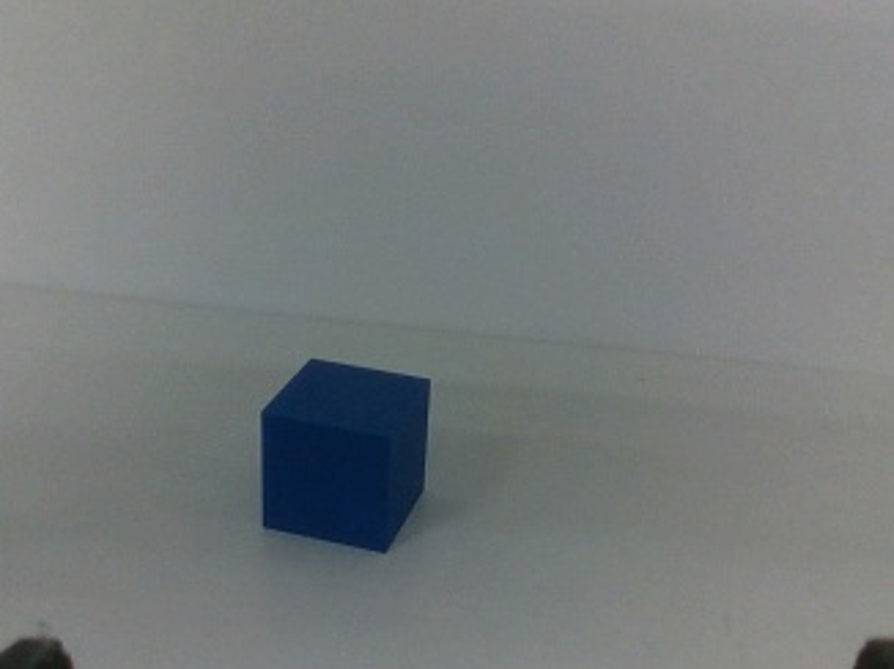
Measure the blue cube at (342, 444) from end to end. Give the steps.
Physical span ≈ 6.9 cm
Edges: (327, 541), (356, 366)
Span in pixels = √((356 - 327)² + (541 - 366)²) = 177 px
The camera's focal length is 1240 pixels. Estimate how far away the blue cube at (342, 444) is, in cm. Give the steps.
Distance = focal length · physical span / span in pixels = 1240 · 6.9 / 177 = 48.3 cm
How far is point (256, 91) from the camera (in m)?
0.608
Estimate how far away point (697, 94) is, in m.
0.575
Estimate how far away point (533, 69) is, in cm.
58.2
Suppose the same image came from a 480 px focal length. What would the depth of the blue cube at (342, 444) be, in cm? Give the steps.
Distance = focal length · physical span / span in pixels = 480 · 6.9 / 177 = 18.7 cm
